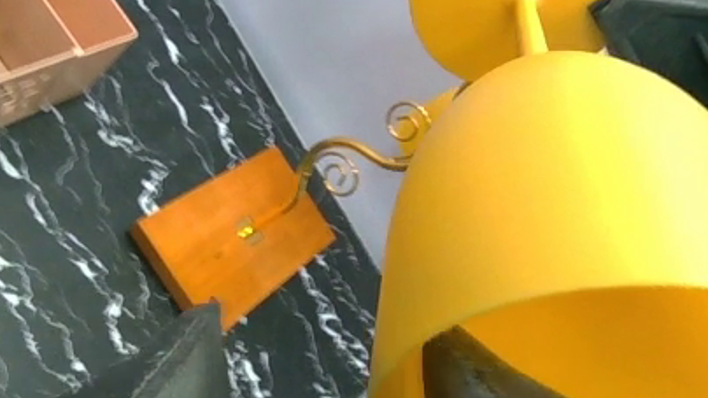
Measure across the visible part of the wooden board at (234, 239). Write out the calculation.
Real size: about 11.9 cm
Edge pixels: (200, 186), (270, 293)
Apparent size = sqrt((270 - 200)^2 + (293 - 186)^2) = 128 px
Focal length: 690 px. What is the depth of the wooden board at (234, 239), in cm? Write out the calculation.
Distance from the camera = focal length * real size / apparent size = 690 * 11.9 / 128 = 64.1 cm
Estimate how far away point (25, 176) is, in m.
0.54
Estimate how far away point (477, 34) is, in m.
0.24
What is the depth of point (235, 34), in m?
0.79
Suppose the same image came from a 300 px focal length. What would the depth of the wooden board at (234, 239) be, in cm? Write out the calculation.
Distance from the camera = focal length * real size / apparent size = 300 * 11.9 / 128 = 27.9 cm
